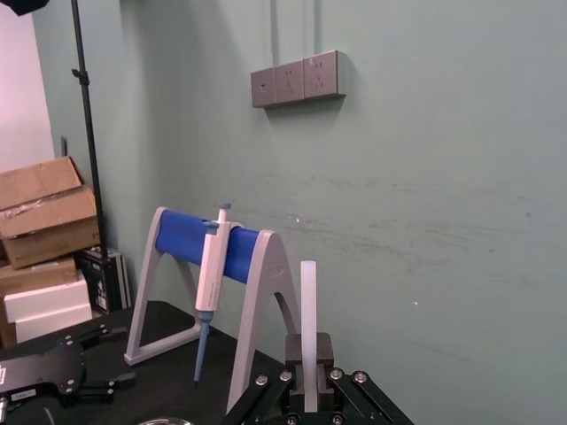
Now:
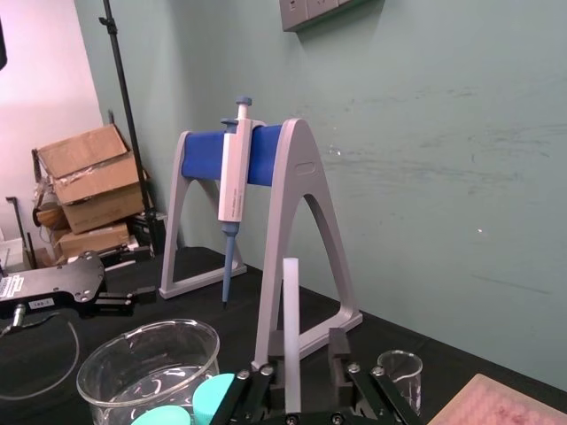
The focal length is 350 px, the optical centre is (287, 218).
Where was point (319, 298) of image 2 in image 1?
[277, 367]
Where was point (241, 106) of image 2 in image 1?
[221, 211]
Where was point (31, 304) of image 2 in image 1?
[13, 396]
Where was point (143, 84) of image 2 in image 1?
[104, 121]
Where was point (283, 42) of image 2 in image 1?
[252, 116]
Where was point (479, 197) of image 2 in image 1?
[416, 275]
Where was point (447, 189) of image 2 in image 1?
[390, 265]
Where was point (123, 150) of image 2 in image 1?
[77, 184]
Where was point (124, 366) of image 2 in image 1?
out of view
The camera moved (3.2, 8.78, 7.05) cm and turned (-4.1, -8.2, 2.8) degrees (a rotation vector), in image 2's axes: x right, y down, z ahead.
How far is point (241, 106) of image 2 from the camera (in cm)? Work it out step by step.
In image 1: (221, 211)
Lens distortion: small
Corrected for the turn = (221, 211) rotated by (4.1, 8.2, -2.8) degrees = (271, 188)
Disparity in y = 188 - 106 = 82 px
Pixels from centre = 188 - 218 = -30 px
Depth = (focal length * move down - pixels from centre * move ahead) / disparity = (350 * 8.78 - (-30) * 7.05) / 82 = (3073 - (-211.5)) / 82 = 3284.5 / 82 = 40.1 cm
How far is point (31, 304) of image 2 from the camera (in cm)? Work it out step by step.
In image 1: (13, 396)
Lens distortion: small
Corrected for the turn = (13, 396) rotated by (4.1, 8.2, -2.8) degrees = (100, 362)
Disparity in x = 100 - 31 = 69 px
Pixels from centre = 100 - 287 = -187 px
Depth = (focal length * move right - pixels from centre * move ahead) / disparity = (350 * 3.2 - (-187) * 7.05) / 69 = (1120 - (-1318.35)) / 69 = 2438.35 / 69 = 35.3 cm
